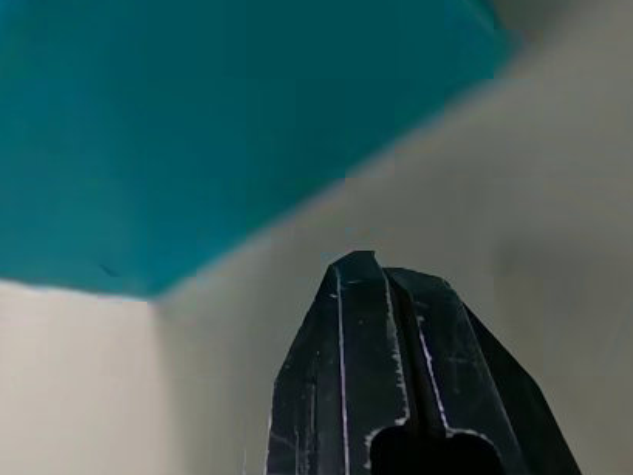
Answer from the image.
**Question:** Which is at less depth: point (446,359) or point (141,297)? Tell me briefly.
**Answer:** Point (446,359) is in front.

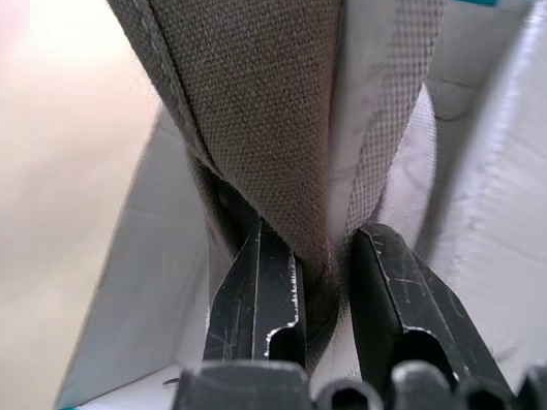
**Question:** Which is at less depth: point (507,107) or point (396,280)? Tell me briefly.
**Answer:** Point (396,280) is in front.

